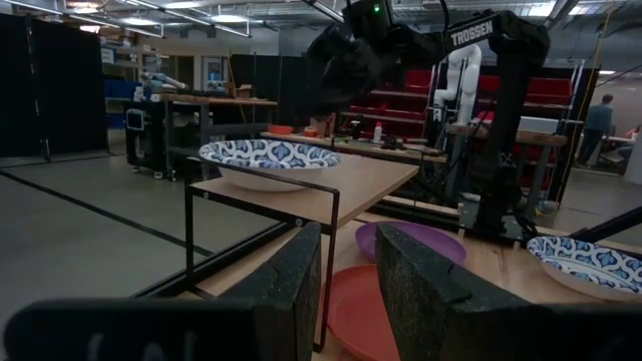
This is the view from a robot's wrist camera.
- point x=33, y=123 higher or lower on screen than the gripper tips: Higher.
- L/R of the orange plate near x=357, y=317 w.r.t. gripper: Right.
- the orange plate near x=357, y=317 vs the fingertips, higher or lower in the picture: Lower.
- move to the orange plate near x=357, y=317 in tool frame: 30 mm to the right, then 227 mm down, then 213 mm forward.
